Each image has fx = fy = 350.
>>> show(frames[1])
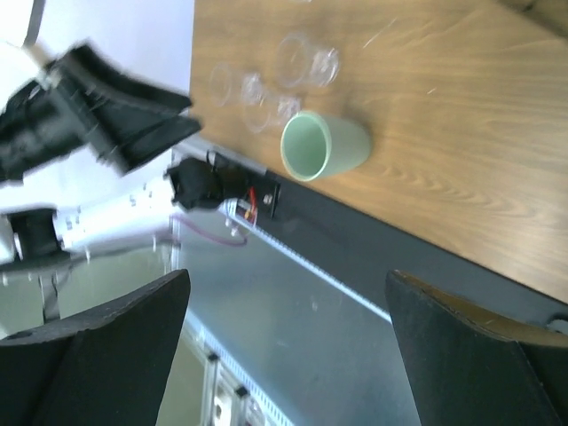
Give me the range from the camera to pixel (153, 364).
10.7 cm.
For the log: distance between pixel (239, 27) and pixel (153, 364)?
65.2 cm.
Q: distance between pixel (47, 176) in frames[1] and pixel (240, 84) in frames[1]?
45.3 cm.
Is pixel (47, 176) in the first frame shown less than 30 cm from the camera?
No.
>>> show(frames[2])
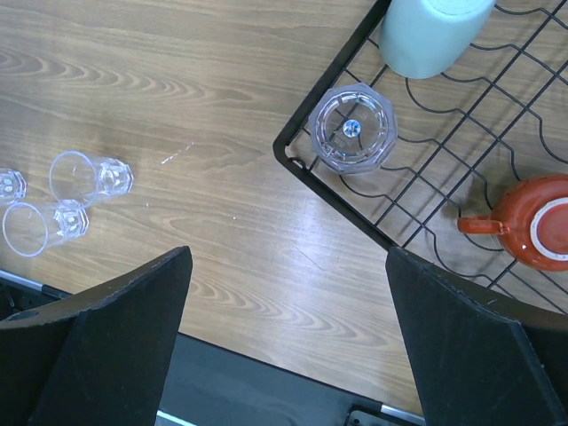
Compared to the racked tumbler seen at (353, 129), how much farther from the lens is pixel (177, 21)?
13.1 cm.
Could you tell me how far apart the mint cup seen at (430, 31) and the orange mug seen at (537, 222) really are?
16.9 cm.
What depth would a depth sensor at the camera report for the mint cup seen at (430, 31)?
24.0 cm.
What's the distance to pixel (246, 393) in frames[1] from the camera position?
80.9 cm.
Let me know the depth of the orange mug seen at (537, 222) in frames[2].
27.2 cm.
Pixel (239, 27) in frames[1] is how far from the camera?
61.6 cm.
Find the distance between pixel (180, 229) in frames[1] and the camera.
92.3 cm.
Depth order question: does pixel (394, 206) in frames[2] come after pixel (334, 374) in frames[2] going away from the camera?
No.
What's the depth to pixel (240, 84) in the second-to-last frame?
64.2 cm.
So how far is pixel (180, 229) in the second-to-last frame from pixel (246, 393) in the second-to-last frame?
44.2 cm.
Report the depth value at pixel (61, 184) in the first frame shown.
74.3 cm.
